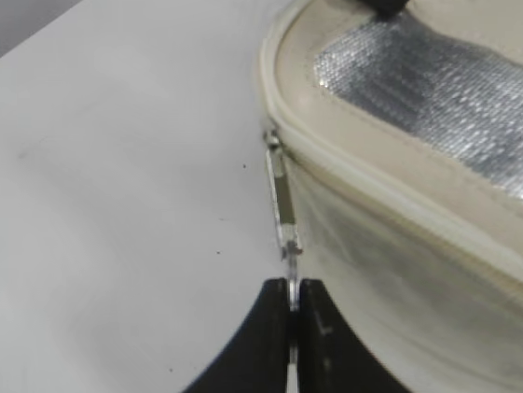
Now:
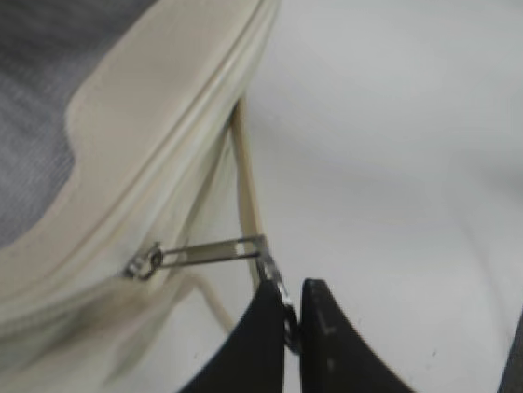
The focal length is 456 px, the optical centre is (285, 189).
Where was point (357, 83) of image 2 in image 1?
out of view
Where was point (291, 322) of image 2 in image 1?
on the gripper
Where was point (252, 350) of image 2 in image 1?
on the gripper
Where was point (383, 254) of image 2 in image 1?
out of view
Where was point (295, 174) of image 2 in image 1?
out of view
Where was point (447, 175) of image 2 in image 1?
out of view
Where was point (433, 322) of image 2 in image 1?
out of view
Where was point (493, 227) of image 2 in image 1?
out of view
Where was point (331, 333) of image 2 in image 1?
on the gripper
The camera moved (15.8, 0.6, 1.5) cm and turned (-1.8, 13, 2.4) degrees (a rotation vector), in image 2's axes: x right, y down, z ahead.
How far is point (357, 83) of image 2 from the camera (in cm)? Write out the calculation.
In image 1: out of view, so can't triangulate
Depth by eye ≈ 27.5 cm
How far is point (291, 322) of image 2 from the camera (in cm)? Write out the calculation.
In image 1: it moves with the camera, so can't triangulate
Depth by eye ≈ 10.5 cm
